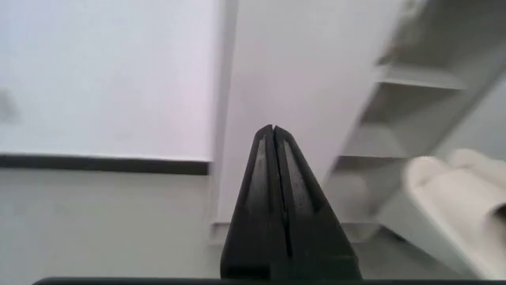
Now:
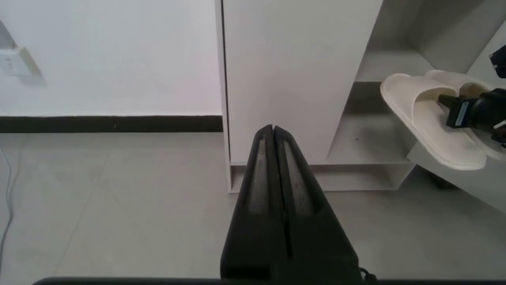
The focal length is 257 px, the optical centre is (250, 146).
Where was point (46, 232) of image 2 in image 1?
out of view
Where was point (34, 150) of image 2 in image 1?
out of view
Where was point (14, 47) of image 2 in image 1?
out of view
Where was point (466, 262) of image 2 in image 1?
out of view
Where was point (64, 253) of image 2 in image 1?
out of view
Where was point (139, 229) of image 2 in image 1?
out of view
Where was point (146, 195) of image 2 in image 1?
out of view
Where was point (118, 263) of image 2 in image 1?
out of view
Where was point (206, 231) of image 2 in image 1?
out of view
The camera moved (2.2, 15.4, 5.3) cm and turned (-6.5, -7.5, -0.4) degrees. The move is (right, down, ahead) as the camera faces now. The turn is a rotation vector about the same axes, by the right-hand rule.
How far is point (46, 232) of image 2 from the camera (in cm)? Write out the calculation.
Match in image 1: out of view, so can't triangulate
Depth ≈ 55.5 cm
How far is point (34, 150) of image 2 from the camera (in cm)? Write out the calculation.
Match in image 1: out of view, so can't triangulate
Depth ≈ 67.6 cm
